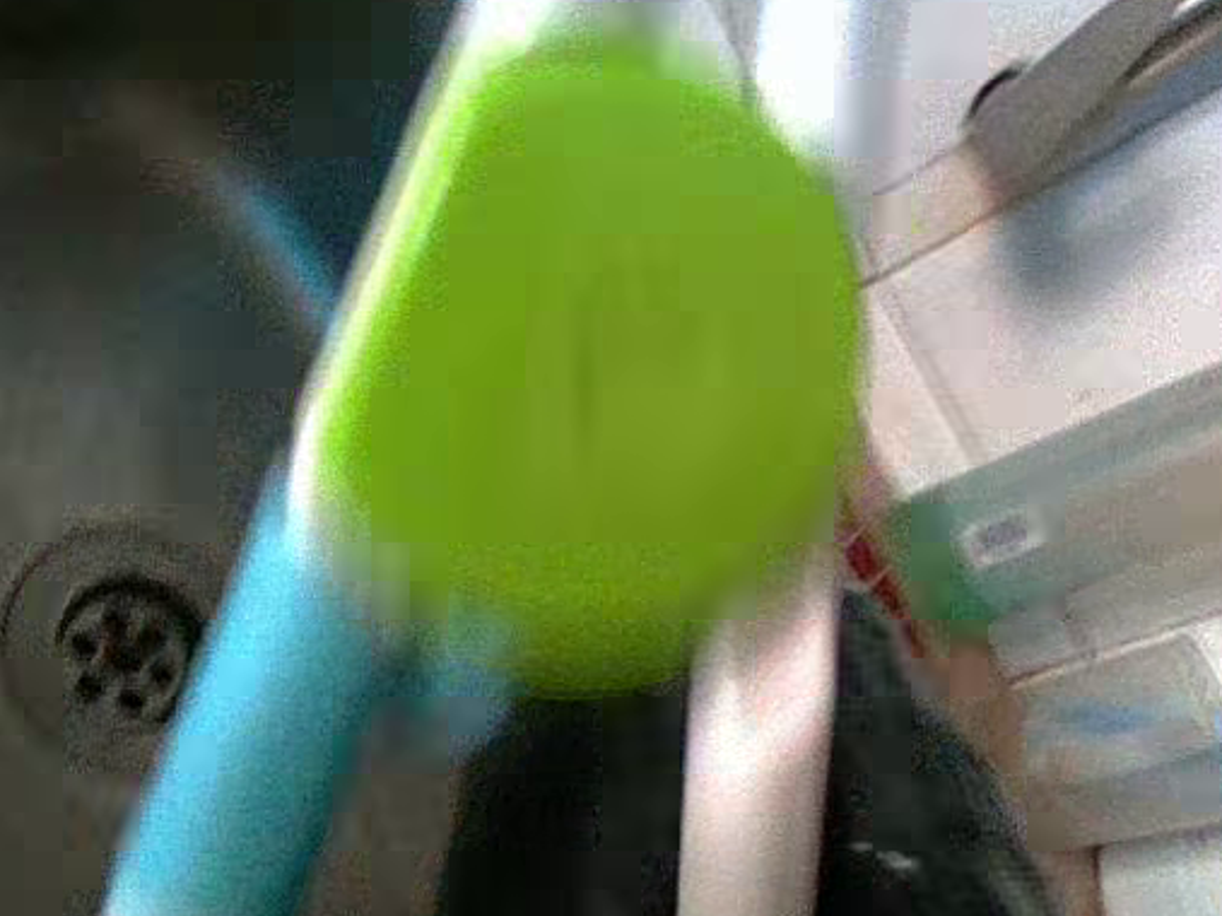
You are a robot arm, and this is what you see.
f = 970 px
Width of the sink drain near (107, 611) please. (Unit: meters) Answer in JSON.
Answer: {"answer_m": 0.054}
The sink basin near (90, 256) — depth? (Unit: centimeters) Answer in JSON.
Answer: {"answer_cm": 33.5}
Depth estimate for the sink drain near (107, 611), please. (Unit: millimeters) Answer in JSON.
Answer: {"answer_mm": 299}
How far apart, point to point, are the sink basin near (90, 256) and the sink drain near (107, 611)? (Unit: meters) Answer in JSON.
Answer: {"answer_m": 0.125}
